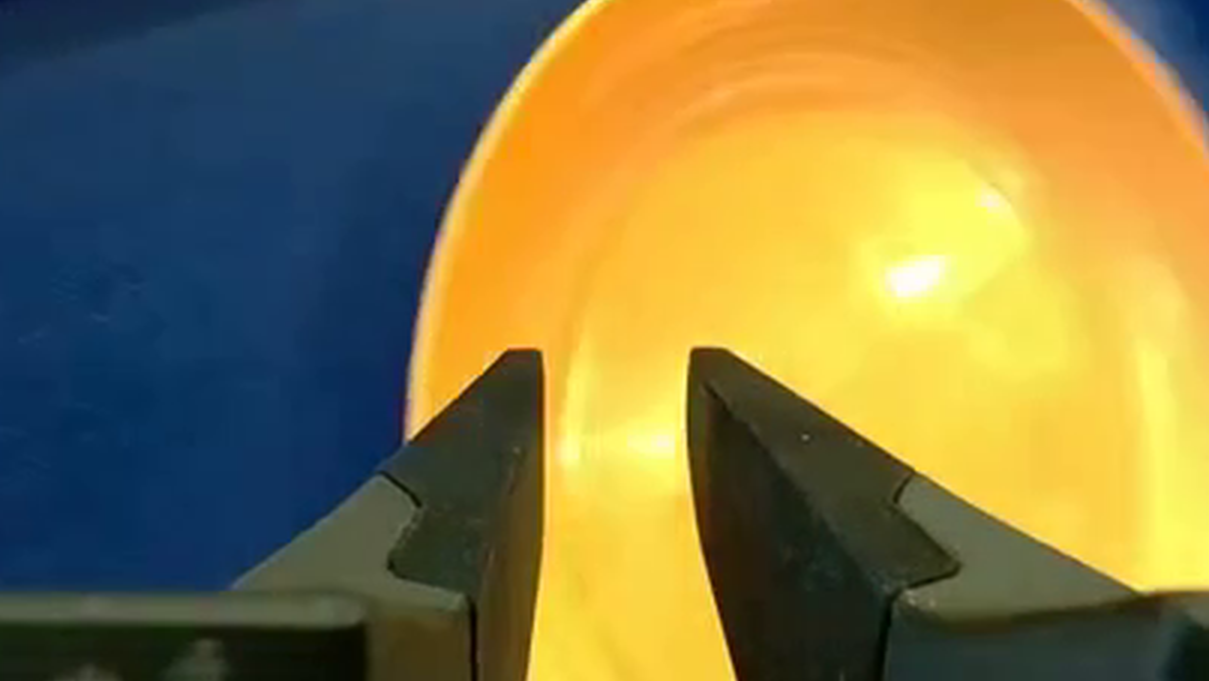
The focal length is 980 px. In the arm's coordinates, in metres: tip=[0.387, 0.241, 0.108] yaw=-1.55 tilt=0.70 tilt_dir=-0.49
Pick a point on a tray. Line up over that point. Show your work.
Tray: at (34, 97)
Spot straight below the gripper: (393, 435)
Gap right in the image ≈ -0.077 m
Gap up in the image ≈ 0.066 m
Image right, in the arm's axes = (cos(yaw), sin(yaw)) = (cos(-1.55), sin(-1.55)) = (0.021, -1.000)
Image up, in the arm's axes = (-sin(yaw), cos(yaw)) = (1.000, 0.021)
Move = gap right · image right + gap up · image up = -0.077 · (0.021, -1.000) + 0.066 · (1.000, 0.021) = (0.064, 0.078) m
New position = tip + move = (0.387, 0.241) + (0.064, 0.078) = (0.451, 0.319) m
Length of the move = √(0.064² + 0.078²) = 0.101 m
Lined up to begin with (within 0.02 m)? 0.101 ≥ 0.02, so no
